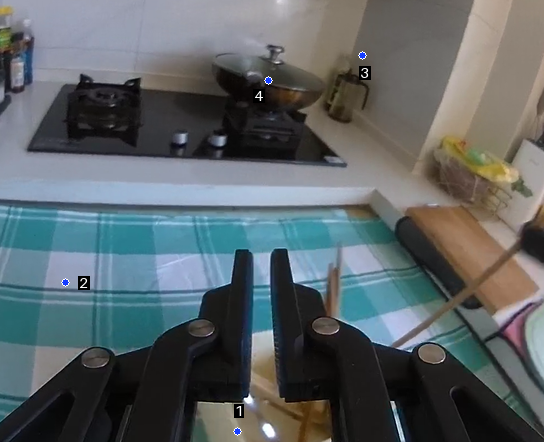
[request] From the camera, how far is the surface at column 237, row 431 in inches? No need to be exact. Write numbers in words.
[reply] nine inches
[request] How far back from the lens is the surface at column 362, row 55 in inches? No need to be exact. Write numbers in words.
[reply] forty-four inches
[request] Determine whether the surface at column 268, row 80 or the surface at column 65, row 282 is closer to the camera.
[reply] the surface at column 65, row 282
